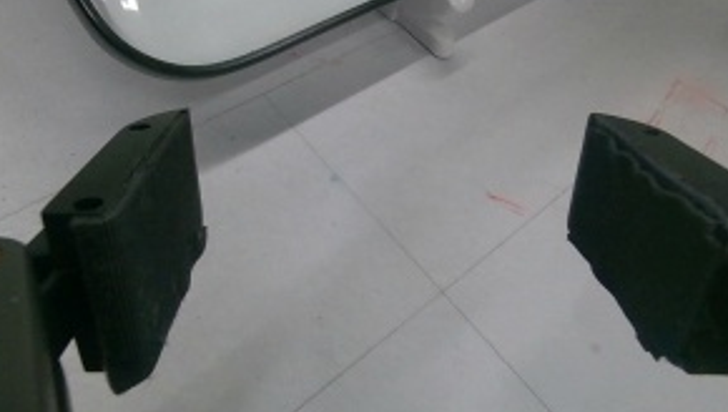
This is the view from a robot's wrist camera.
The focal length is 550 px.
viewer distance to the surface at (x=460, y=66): 21.6 centimeters.
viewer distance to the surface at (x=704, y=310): 7.7 centimeters.
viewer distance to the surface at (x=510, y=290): 16.6 centimeters.
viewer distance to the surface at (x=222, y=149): 17.6 centimeters.
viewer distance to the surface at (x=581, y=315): 16.5 centimeters.
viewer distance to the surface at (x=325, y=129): 18.7 centimeters.
